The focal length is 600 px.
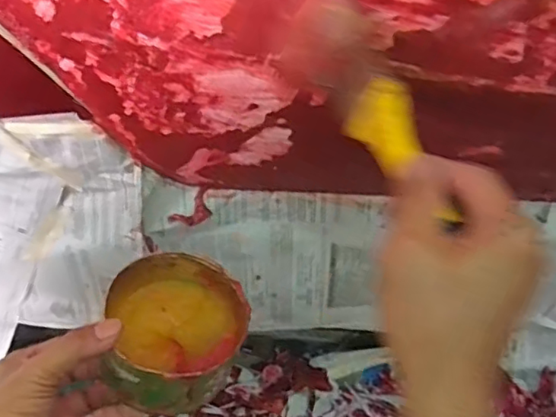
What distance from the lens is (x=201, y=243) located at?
58.6 centimetres

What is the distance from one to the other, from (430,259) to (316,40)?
17.5cm

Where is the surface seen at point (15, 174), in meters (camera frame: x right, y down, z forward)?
(-0.214, -0.028, 0.483)

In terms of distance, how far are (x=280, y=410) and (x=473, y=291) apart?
1.789 feet

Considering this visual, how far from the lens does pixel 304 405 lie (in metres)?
0.768

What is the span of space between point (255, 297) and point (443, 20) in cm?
36.2

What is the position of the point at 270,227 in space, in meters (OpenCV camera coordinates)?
(-0.008, 0.019, 0.591)

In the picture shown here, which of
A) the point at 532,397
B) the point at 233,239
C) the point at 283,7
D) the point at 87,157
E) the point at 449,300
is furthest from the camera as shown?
the point at 532,397

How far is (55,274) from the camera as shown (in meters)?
0.606

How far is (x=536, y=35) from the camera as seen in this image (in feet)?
1.292

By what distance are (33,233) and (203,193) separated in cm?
16.4

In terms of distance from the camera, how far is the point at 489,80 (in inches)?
16.18

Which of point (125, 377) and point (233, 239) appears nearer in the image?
point (125, 377)

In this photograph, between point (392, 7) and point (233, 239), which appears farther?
point (233, 239)

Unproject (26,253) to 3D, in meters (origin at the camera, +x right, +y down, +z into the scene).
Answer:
(-0.244, 0.043, 0.573)

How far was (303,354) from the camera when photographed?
0.814 metres

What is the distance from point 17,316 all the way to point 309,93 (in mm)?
430

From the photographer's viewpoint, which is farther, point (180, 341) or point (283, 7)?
point (180, 341)

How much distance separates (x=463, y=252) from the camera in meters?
0.279

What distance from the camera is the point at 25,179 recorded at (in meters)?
0.491

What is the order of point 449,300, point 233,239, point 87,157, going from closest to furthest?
point 449,300 → point 87,157 → point 233,239

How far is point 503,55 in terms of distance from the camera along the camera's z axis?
40.2 centimetres

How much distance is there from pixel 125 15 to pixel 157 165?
6.56 inches
